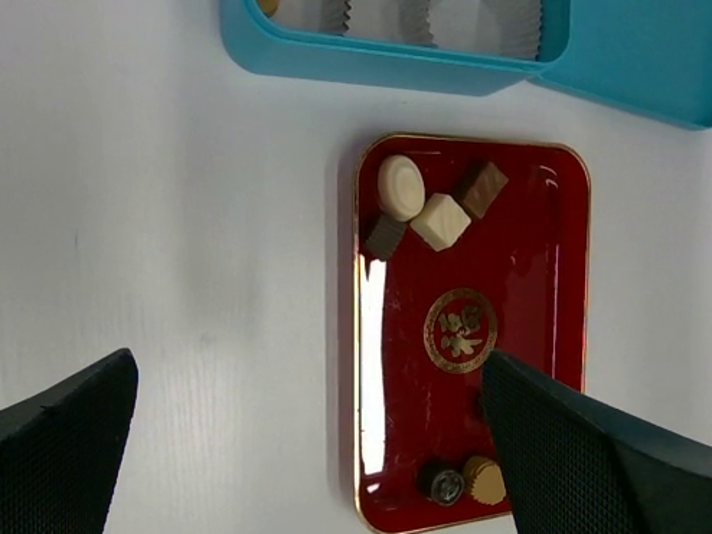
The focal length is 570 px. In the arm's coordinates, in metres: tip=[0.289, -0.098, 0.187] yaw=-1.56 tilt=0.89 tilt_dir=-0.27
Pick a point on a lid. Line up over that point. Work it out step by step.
Lid: pixel (655, 12)
Going straight down, the gripper lands at: (211, 319)
Error right in the picture ~ 0.311 m
Error up in the picture ~ 0.212 m
Picture right, in the arm's axes = (cos(yaw), sin(yaw)) = (cos(-1.56), sin(-1.56)) = (0.011, -1.000)
Picture up, in the arm's axes = (-sin(yaw), cos(yaw)) = (1.000, 0.011)
Move = error right * picture right + error up * picture up = 0.311 * (0.011, -1.000) + 0.212 * (1.000, 0.011) = (0.215, -0.309) m
Target = tip + move = (0.289, -0.098) + (0.215, -0.309) = (0.504, -0.407) m
Distance to move = sqrt(0.215**2 + (-0.309)**2) = 0.376 m
Lined up before moving (within 0.02 m)? 0.376 >= 0.02, so no
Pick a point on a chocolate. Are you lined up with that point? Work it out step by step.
Chocolate: pixel (482, 184)
Going straight down, the gripper lands at: (211, 319)
Error right in the picture ~ 0.160 m
Error up in the picture ~ 0.079 m
Picture right, in the arm's axes = (cos(yaw), sin(yaw)) = (cos(-1.56), sin(-1.56)) = (0.011, -1.000)
Picture up, in the arm's axes = (-sin(yaw), cos(yaw)) = (1.000, 0.011)
Move = error right * picture right + error up * picture up = 0.160 * (0.011, -1.000) + 0.079 * (1.000, 0.011) = (0.081, -0.159) m
Target = tip + move = (0.289, -0.098) + (0.081, -0.159) = (0.370, -0.257) m
Distance to move = sqrt(0.081**2 + (-0.159)**2) = 0.178 m
Lined up (within 0.02 m)? 0.178 >= 0.02, so no
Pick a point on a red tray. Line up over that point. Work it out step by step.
Red tray: pixel (513, 272)
Going straight down, the gripper lands at: (211, 319)
Error right in the picture ~ 0.197 m
Error up in the picture ~ 0.026 m
Picture right, in the arm's axes = (cos(yaw), sin(yaw)) = (cos(-1.56), sin(-1.56)) = (0.011, -1.000)
Picture up, in the arm's axes = (-sin(yaw), cos(yaw)) = (1.000, 0.011)
Move = error right * picture right + error up * picture up = 0.197 * (0.011, -1.000) + 0.026 * (1.000, 0.011) = (0.028, -0.197) m
Target = tip + move = (0.289, -0.098) + (0.028, -0.197) = (0.317, -0.295) m
Distance to move = sqrt(0.028**2 + (-0.197)**2) = 0.199 m
Lined up before moving (within 0.02 m)? 0.199 >= 0.02, so no
